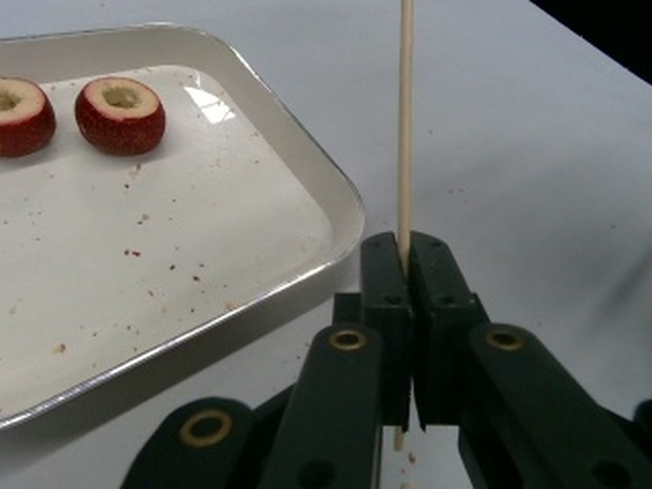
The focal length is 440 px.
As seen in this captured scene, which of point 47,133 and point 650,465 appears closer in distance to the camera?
point 650,465

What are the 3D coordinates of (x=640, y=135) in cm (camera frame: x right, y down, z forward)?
(22.2, -7.7, 29.6)

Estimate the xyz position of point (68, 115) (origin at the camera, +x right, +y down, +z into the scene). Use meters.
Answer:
(-0.106, -0.054, 0.189)

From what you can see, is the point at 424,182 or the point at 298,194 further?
the point at 424,182

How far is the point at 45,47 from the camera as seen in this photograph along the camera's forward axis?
7.55 inches

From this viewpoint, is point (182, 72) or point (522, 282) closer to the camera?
point (522, 282)

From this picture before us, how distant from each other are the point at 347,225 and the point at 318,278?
0.079 ft

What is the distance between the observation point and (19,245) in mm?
152

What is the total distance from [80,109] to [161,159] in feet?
0.108

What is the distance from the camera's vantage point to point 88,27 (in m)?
0.231

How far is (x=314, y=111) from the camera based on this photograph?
0.232 metres

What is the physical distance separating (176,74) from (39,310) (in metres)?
0.131

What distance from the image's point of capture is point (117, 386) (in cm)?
13.5

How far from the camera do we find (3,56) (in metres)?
0.185

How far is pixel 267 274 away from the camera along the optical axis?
0.165 meters

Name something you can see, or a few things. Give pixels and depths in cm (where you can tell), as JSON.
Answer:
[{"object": "white tray", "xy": [259, 143], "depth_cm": 20.4}, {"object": "thin wooden skewer", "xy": [406, 113]}]

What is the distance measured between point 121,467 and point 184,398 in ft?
0.076

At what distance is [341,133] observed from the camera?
0.226m
